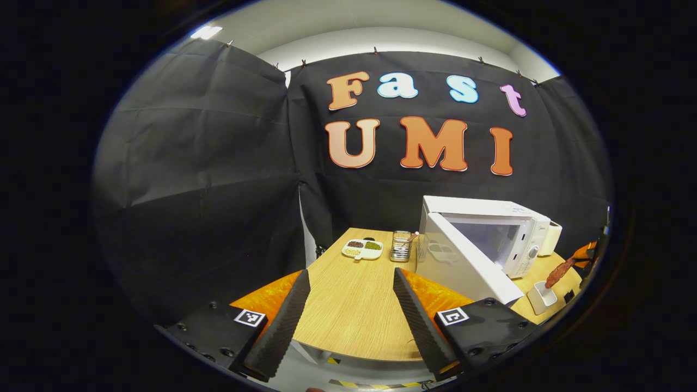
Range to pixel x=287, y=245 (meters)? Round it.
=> About 1.02 m.
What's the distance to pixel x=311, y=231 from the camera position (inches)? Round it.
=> That's 48 in.
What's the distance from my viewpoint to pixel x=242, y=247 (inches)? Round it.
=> Pixel x=242, y=247 sits about 28 in away.
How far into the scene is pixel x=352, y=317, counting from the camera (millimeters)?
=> That's 338 mm.
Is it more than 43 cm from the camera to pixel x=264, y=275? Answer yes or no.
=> yes
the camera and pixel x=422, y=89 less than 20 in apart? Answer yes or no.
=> no
